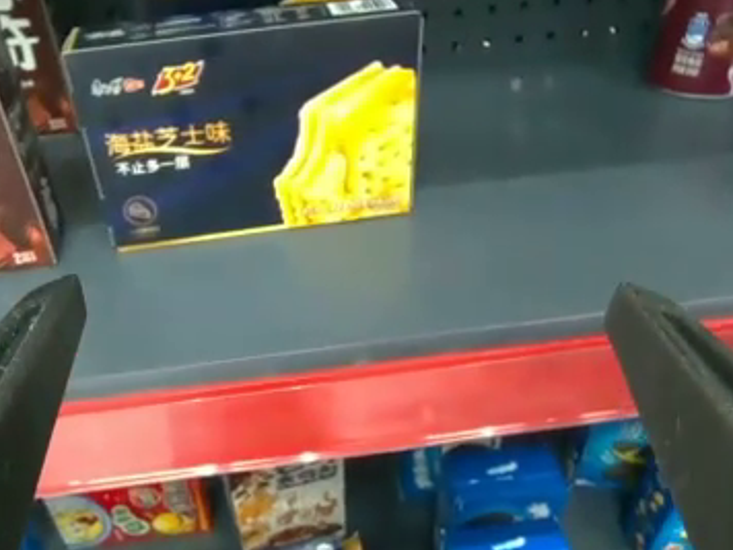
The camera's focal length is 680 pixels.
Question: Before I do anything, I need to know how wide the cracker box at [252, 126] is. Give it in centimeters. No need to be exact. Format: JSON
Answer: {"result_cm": 10}

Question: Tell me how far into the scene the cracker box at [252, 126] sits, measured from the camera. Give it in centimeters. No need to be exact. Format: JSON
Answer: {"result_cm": 32}

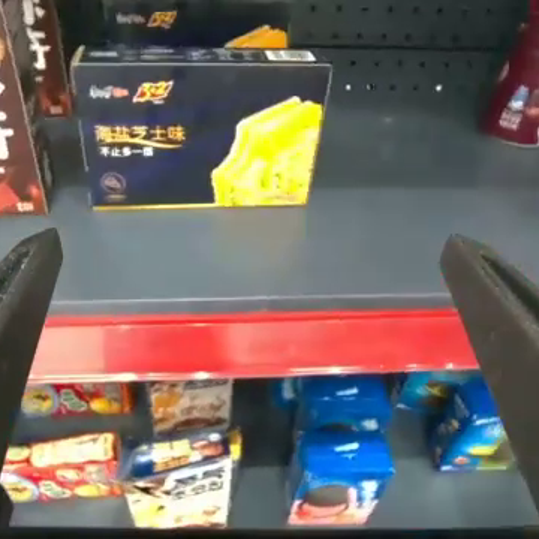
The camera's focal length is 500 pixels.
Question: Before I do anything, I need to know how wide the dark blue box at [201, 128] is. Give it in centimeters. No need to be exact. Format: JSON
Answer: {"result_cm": 10}

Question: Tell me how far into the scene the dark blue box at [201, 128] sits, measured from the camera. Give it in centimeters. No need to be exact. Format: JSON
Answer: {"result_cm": 32}

